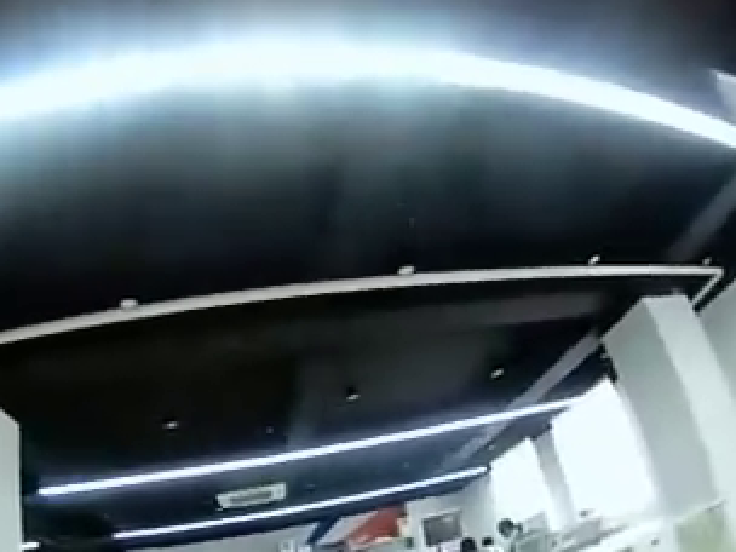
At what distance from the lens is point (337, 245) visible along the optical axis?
110.42 inches

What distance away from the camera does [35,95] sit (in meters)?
1.48

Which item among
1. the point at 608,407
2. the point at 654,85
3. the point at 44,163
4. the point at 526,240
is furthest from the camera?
the point at 608,407

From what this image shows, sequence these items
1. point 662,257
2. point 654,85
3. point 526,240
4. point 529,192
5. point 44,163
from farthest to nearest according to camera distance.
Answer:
point 662,257
point 526,240
point 529,192
point 654,85
point 44,163

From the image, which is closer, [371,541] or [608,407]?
[371,541]

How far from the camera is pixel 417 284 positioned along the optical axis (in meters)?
3.30

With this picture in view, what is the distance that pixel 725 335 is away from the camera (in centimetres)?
428.5

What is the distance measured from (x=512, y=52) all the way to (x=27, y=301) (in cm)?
269.6

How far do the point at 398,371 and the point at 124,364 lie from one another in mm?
2182

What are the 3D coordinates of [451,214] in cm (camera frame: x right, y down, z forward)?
(47.4, -36.1, 288.1)

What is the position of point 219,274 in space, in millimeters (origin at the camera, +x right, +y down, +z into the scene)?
(-801, -22, 2694)

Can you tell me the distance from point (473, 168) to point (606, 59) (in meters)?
0.95

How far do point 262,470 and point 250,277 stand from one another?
2.83 metres

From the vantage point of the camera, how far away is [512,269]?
11.191 feet

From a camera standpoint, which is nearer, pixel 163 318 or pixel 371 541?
pixel 163 318

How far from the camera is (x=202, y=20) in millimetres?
1629

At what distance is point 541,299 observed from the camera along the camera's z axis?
3.94 meters

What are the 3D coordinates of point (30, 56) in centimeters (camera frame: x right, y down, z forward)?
(-116.6, -88.5, 144.8)

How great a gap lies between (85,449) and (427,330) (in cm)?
298.7

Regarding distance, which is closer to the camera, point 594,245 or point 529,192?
point 529,192

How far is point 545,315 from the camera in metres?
4.20

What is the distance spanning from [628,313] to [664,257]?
75.0 centimetres

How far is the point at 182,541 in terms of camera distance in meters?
4.67
